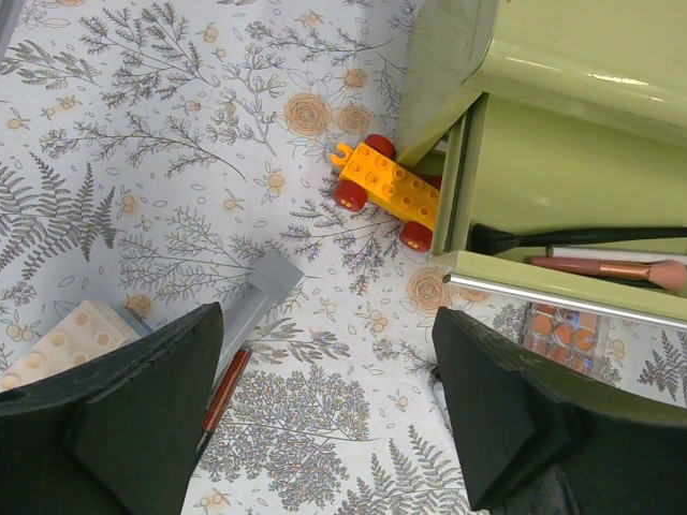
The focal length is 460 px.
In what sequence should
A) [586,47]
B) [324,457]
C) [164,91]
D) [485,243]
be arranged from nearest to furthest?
[586,47]
[485,243]
[324,457]
[164,91]

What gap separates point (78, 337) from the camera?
244 millimetres

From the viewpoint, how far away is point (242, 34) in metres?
0.40

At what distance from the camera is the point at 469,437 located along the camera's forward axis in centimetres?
11.5

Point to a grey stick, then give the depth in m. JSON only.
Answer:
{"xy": [263, 293], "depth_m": 0.335}

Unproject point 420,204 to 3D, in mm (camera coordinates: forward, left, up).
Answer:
(367, -60, 42)

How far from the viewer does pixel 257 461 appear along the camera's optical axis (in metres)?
0.34

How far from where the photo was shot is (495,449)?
0.320ft

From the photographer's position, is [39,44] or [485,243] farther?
[39,44]

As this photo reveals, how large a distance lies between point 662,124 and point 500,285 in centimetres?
12.3

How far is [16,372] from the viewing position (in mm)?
236

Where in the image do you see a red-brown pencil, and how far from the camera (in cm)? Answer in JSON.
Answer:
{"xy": [225, 390], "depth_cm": 33.9}

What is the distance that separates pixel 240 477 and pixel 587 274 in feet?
0.96

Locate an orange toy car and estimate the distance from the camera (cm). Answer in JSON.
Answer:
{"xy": [388, 192], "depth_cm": 36.5}

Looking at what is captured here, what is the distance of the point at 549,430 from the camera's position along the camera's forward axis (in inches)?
2.95

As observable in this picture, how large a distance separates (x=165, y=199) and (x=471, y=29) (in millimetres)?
249

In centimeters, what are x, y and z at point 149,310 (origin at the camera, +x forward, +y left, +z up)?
(34.7, 14.8, -4.0)

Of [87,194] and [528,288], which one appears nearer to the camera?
[528,288]

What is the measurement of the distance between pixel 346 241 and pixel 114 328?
0.19 m

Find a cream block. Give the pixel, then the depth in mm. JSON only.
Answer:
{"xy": [59, 343], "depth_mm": 241}

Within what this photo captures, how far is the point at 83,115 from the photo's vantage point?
0.36 meters
